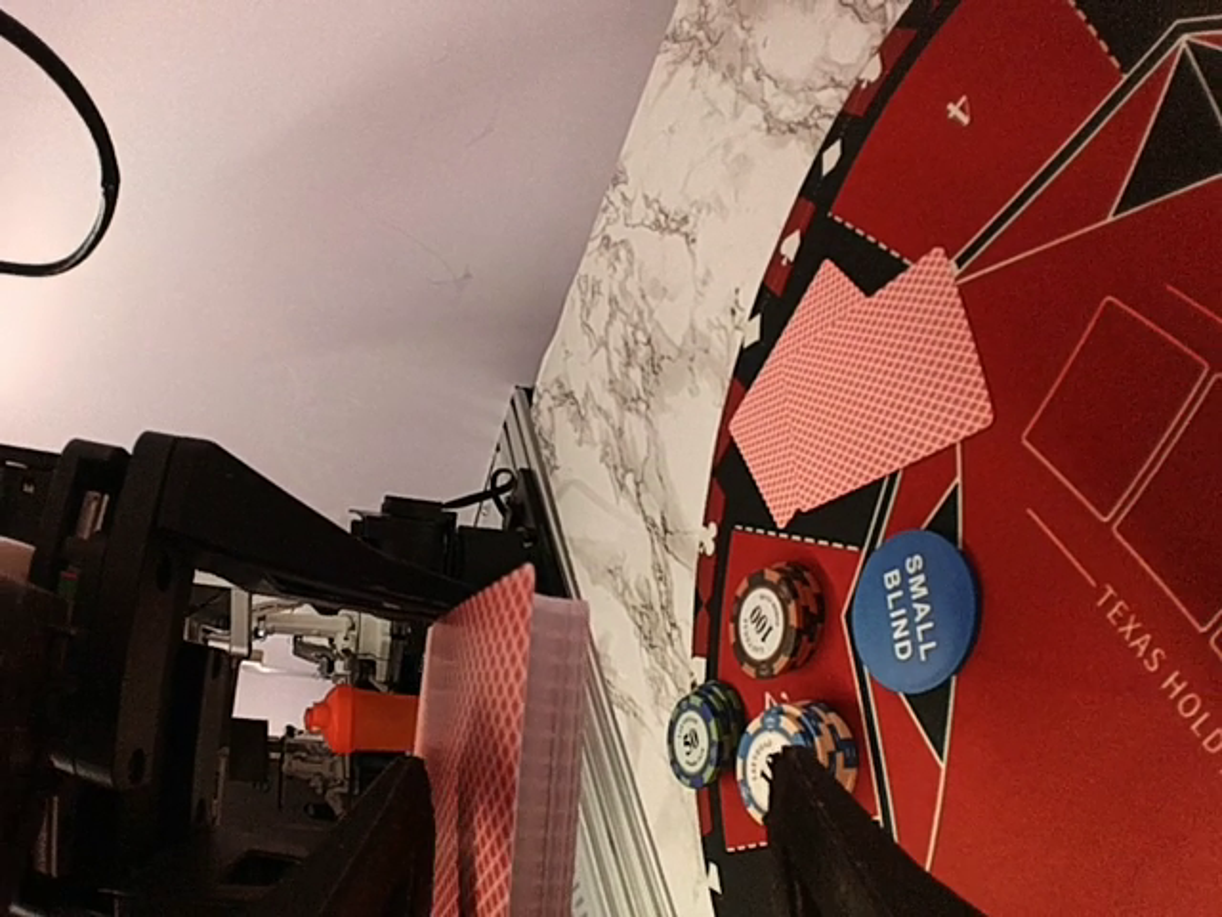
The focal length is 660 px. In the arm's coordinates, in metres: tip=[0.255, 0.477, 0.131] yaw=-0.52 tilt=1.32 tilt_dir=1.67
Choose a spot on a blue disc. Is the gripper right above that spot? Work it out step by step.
Blue disc: at (913, 619)
Going straight down, the gripper lands at: (602, 787)
Gap right in the image ≈ -0.026 m (as if seen from straight overhead; perspective puts the point's pixel right of the landing spot)
Gap up in the image ≈ 0.037 m
Image right, in the arm's axes = (cos(yaw), sin(yaw)) = (cos(-0.52), sin(-0.52)) = (0.868, -0.497)
Image up, in the arm's axes = (-sin(yaw), cos(yaw)) = (0.497, 0.868)
Move = gap right · image right + gap up · image up = -0.026 · (0.868, -0.497) + 0.037 · (0.497, 0.868) = (-0.004, 0.045) m
Goal = tip + move = (0.255, 0.477) + (-0.004, 0.045) = (0.251, 0.522) m
Length of the move = √((-0.004)² + 0.045²) = 0.045 m
Lined up (within 0.02 m)? 0.045 ≥ 0.02, so no
